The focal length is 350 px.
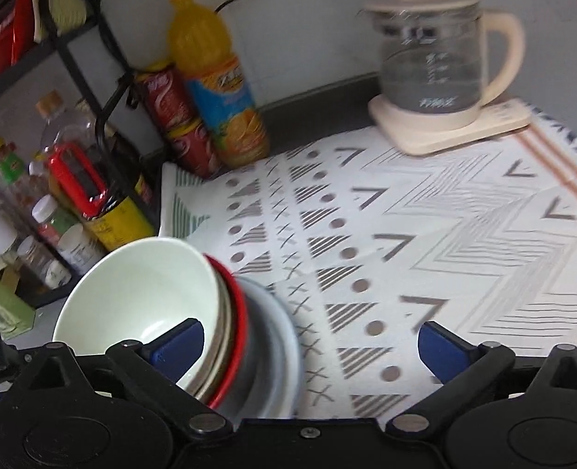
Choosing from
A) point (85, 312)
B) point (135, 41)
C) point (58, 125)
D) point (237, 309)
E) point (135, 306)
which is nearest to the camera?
point (237, 309)

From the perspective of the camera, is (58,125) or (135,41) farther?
(135,41)

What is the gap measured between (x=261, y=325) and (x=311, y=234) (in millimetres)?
146

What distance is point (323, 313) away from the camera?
31.1cm

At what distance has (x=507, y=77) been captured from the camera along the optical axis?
36.3cm

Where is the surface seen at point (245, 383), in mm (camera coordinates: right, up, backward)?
(-31, -101, -219)

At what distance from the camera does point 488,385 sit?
0.215 ft

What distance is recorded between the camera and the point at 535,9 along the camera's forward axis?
0.44 meters

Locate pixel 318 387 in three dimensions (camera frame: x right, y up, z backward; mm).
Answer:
(23, -126, -266)

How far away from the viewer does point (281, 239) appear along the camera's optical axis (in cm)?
38.9

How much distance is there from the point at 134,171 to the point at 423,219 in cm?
34.7

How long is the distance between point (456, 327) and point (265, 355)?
6.35 inches

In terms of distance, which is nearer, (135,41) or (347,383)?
(347,383)

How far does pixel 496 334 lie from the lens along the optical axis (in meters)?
0.25

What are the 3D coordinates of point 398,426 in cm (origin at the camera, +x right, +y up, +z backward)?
(1.9, -3.5, -5.3)

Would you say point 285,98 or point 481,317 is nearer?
point 481,317

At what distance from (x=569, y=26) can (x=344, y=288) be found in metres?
0.76

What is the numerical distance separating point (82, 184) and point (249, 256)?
0.713ft

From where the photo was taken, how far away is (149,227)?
0.41 metres

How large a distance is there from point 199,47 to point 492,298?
42.1 centimetres

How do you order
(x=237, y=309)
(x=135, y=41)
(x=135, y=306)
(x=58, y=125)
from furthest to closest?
1. (x=135, y=41)
2. (x=58, y=125)
3. (x=135, y=306)
4. (x=237, y=309)

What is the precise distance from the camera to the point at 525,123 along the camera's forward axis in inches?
15.00

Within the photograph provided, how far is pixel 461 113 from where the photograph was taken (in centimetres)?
37.5
